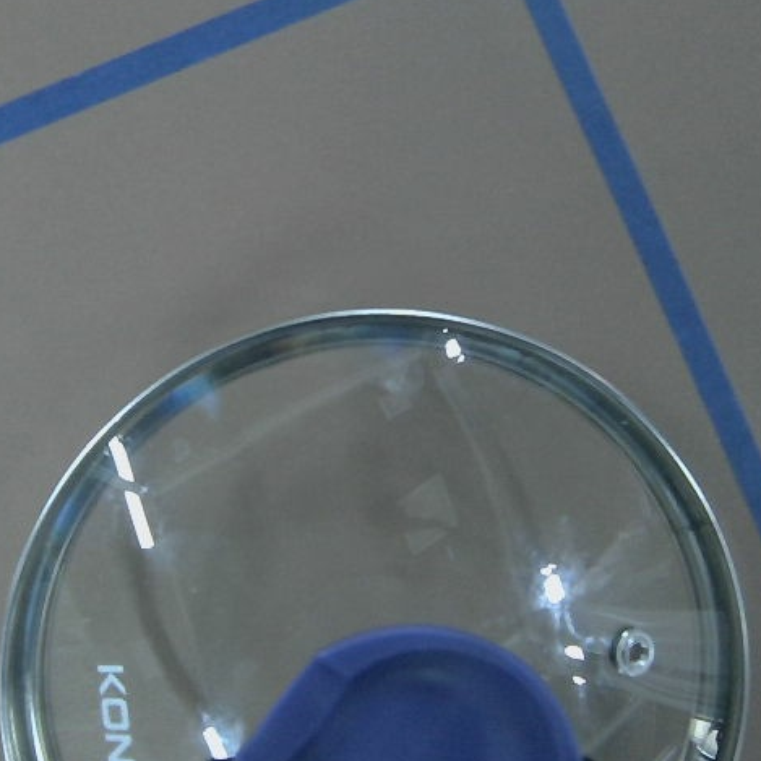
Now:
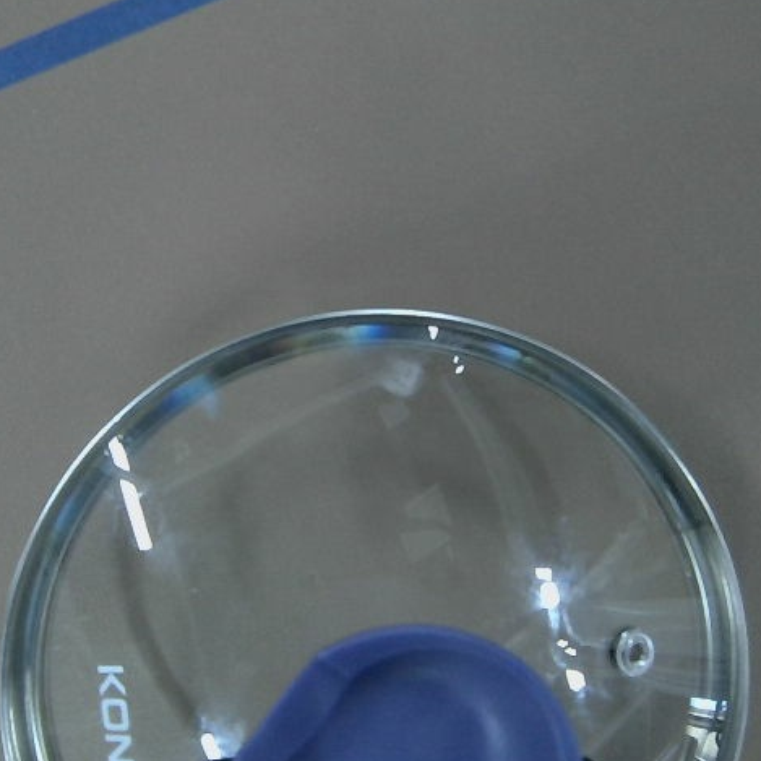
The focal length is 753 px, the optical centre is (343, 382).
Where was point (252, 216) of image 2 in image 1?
[55, 342]
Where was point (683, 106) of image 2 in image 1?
[473, 232]
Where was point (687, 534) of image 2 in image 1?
moved
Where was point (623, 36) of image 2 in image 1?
[414, 167]
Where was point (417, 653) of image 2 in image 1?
moved
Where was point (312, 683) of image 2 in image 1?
moved
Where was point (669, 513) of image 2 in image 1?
moved
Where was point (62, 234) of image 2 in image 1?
out of view
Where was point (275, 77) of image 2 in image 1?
[76, 208]
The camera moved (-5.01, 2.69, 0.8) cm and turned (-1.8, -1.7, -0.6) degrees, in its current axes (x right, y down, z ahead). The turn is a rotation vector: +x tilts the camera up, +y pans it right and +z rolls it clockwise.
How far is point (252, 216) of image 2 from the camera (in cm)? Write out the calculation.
Same point in image 1: (55, 342)
Lens distortion: small
Corrected for the turn = (55, 342) rotated by (1.8, 1.7, 0.6) degrees = (80, 316)
Shift in x = 80 - 252 = -172 px
Pixels from centre = 80 - 343 = -263 px
Depth = (focal length * move right - pixels from centre * move ahead) / shift = (753 * (-5.01) - (-263) * 0.8) / (-172) = (-3772.53 - (-210.4)) / (-172) = -3562.13 / (-172) = 20.7 cm
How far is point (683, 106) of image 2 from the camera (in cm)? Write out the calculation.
Same point in image 1: (473, 232)
Lens distortion: small
Corrected for the turn = (473, 232) rotated by (1.8, 1.7, 0.6) degrees = (499, 208)
Shift in x = 499 - 683 = -184 px
Pixels from centre = 499 - 343 = 156 px
Depth = (focal length * move right - pixels from centre * move ahead) / shift = (753 * (-5.01) - 156 * 0.8) / (-184) = (-3772.53 - 124.8) / (-184) = -3897.33 / (-184) = 21.2 cm
